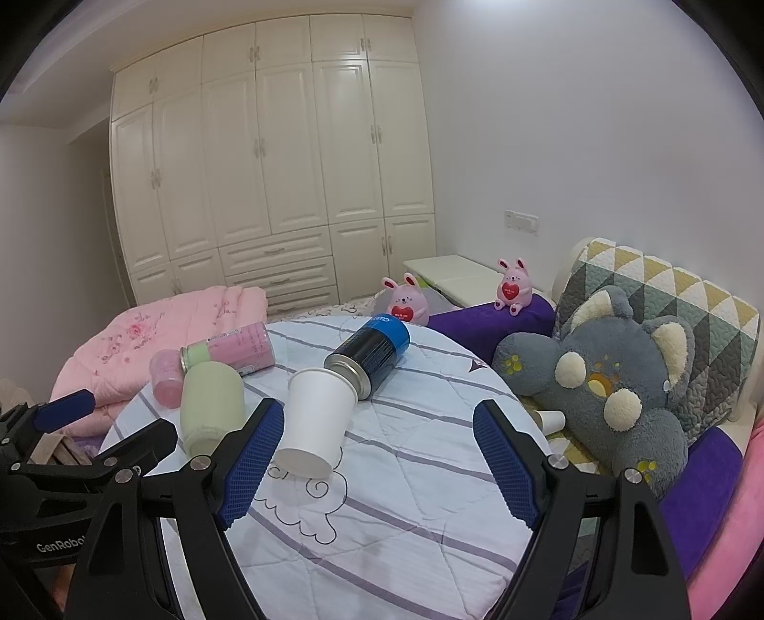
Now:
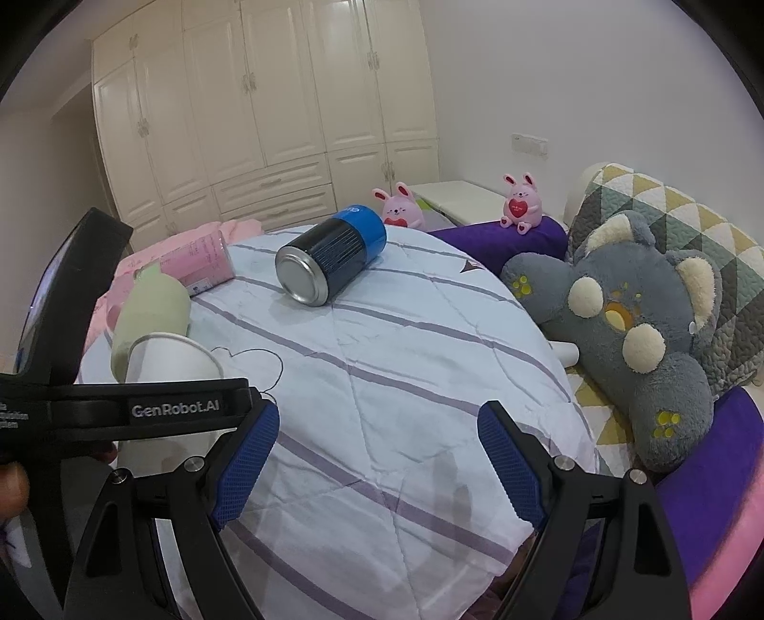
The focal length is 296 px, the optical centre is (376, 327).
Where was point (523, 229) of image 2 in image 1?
[515, 311]
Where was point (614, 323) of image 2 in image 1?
[596, 391]
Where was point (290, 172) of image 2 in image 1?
[293, 242]
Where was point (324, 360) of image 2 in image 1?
[375, 446]
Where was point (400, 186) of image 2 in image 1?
[407, 276]
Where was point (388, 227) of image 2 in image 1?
[406, 326]
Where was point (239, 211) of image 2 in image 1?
[243, 276]
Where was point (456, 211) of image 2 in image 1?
[451, 288]
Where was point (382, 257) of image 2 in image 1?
[405, 357]
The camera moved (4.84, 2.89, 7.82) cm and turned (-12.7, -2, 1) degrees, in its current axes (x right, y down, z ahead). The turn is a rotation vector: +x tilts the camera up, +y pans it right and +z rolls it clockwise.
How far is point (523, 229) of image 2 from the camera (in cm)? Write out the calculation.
Same point in image 1: (515, 311)
Lens distortion: too large to triangulate
Depth by eye ≈ 67.7 cm
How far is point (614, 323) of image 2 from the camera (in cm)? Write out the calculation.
Same point in image 1: (596, 391)
Lens distortion: too large to triangulate
Depth by eye ≈ 44.7 cm
